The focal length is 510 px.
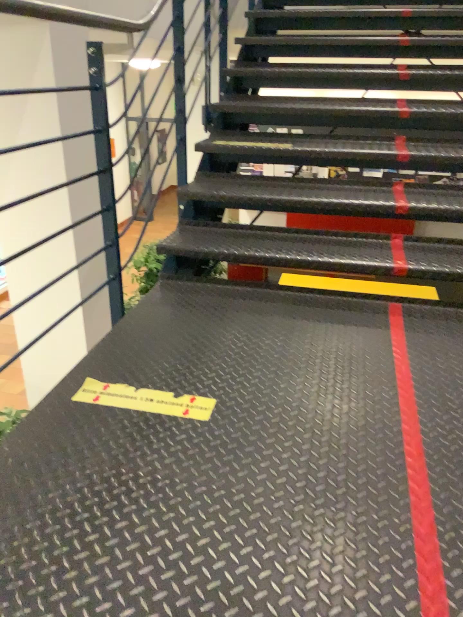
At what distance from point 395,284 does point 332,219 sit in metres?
0.42

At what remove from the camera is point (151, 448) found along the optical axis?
1.26 meters

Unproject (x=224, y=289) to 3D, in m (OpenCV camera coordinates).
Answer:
(-0.03, -0.05, 2.18)

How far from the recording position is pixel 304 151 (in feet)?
8.68

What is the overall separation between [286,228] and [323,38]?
1.53 metres

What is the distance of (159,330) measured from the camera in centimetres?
185

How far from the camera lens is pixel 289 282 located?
2.14 meters

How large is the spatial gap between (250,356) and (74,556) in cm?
85

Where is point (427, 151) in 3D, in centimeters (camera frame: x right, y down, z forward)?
(95, -72, 246)

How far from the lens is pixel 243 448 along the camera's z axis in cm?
127

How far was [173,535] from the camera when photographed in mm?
1018

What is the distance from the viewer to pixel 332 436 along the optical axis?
1314 millimetres

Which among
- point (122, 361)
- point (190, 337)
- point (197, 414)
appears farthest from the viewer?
point (190, 337)

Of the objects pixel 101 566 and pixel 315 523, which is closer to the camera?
pixel 101 566

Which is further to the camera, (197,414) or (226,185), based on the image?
(226,185)

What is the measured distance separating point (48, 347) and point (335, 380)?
110 inches

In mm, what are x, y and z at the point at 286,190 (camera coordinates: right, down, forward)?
(270, -533, 2447)

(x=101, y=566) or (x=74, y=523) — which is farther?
(x=74, y=523)

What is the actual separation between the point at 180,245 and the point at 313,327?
0.75m

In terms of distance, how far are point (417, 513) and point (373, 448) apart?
22cm

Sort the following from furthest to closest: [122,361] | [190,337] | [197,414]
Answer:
1. [190,337]
2. [122,361]
3. [197,414]

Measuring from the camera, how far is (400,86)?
290 cm

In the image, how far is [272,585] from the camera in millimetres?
932
